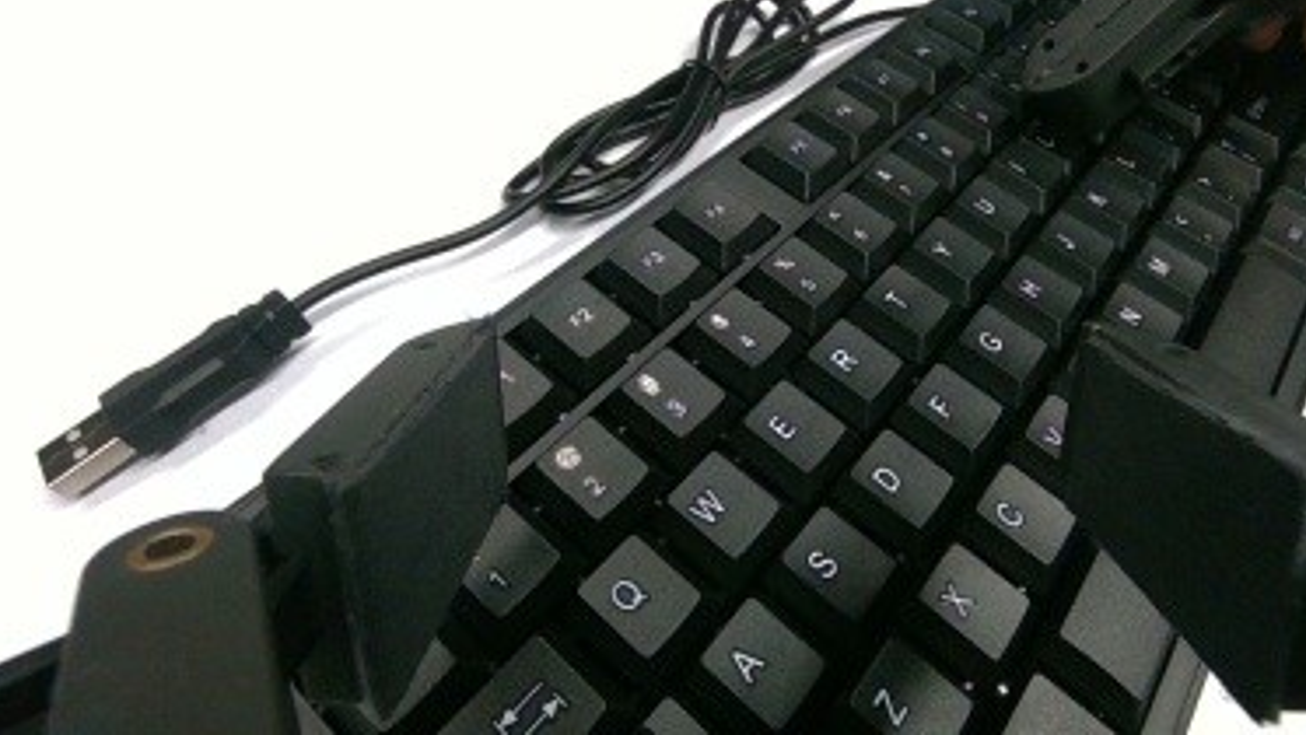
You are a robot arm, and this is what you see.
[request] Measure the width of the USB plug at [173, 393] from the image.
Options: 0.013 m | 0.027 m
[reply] 0.013 m
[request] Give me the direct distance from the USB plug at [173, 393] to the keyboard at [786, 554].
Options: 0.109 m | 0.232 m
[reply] 0.109 m
